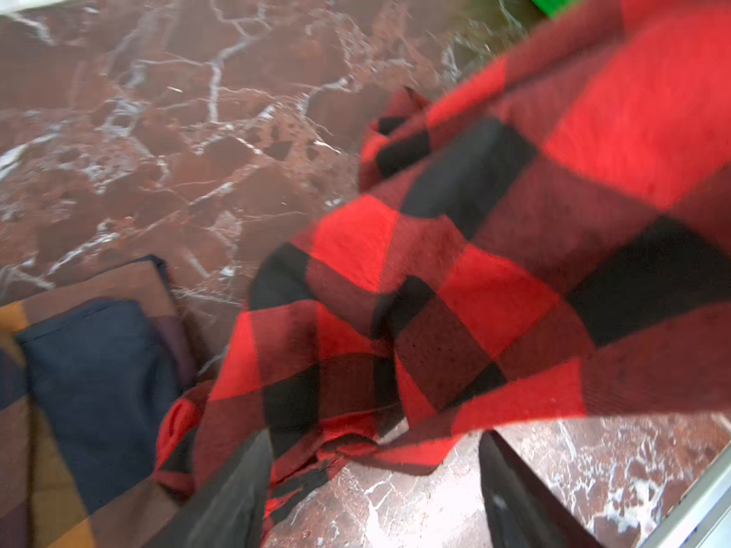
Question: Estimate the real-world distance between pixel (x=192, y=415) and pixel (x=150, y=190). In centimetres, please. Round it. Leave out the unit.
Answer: 20

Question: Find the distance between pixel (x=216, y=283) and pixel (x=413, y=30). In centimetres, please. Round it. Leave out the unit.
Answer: 38

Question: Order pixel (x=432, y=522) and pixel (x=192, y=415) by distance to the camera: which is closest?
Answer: pixel (x=192, y=415)

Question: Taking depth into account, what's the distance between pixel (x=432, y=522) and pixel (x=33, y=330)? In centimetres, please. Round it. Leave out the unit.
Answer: 30

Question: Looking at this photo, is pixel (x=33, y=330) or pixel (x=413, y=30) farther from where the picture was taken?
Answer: pixel (x=413, y=30)

